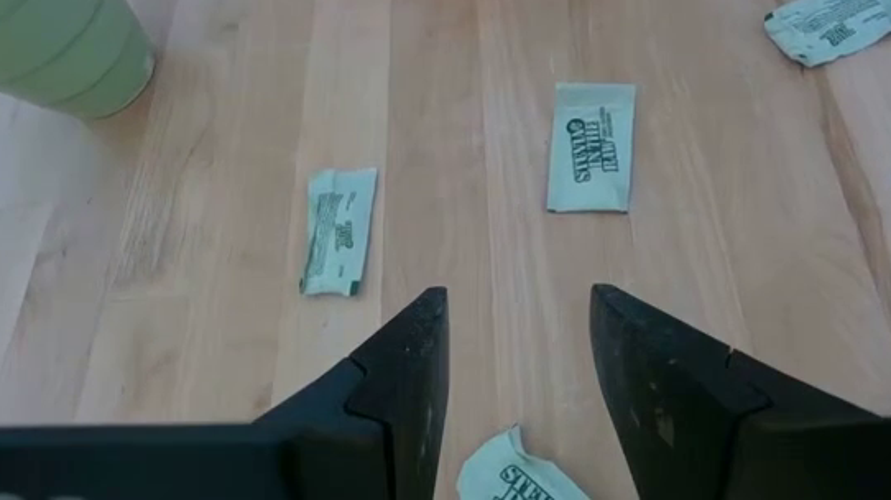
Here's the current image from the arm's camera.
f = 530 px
**Tell me whether the hand should shift up or down, as the wrist camera sees it, to point at the green cup at (x=40, y=32). Answer in a sentence.**
Per the wrist feed, pointing the jaws at the green cup at (x=40, y=32) needs a move up.

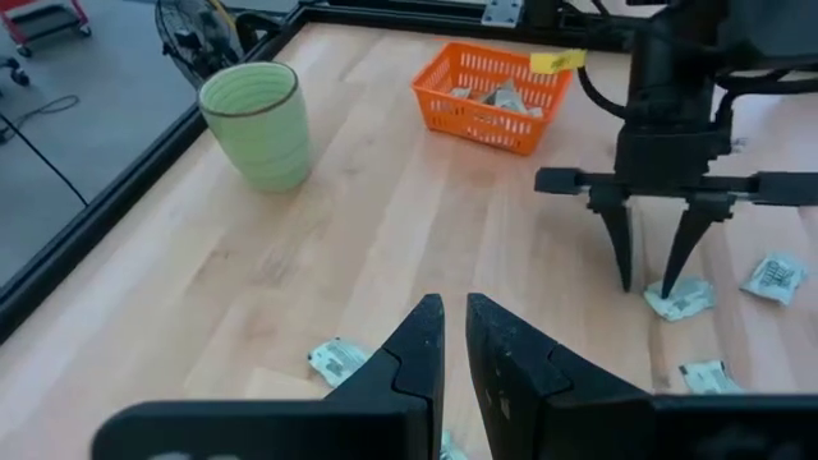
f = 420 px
**Tell me whether the hand should shift up or down, as the wrist camera sees it, to point at the green cup at (x=251, y=97). Answer in a sentence.**
Per the wrist feed, pointing the jaws at the green cup at (x=251, y=97) needs a move up.

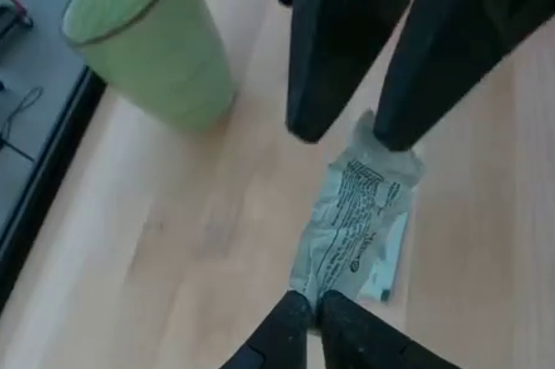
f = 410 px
**Tell me whether the hand should shift up or down, as the wrist camera sees it, to point at the green cup at (x=148, y=43). Answer in a sentence.**
Per the wrist feed, pointing the jaws at the green cup at (x=148, y=43) needs a move up.

